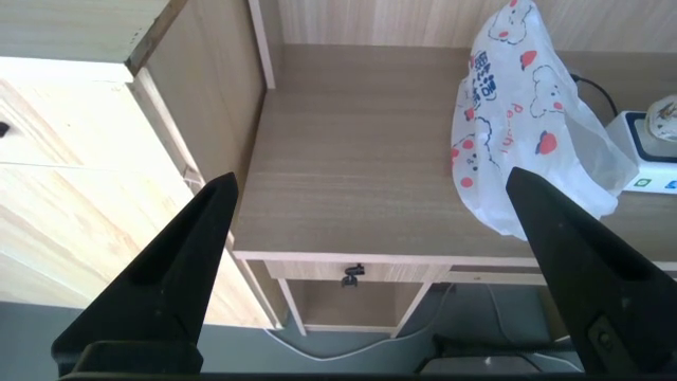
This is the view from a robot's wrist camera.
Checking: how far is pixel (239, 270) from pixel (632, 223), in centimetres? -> Approximately 62.2 cm
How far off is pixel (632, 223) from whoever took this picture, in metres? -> Approximately 0.503 m
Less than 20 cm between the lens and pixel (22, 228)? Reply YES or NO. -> NO
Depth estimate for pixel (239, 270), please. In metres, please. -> Approximately 0.637 m
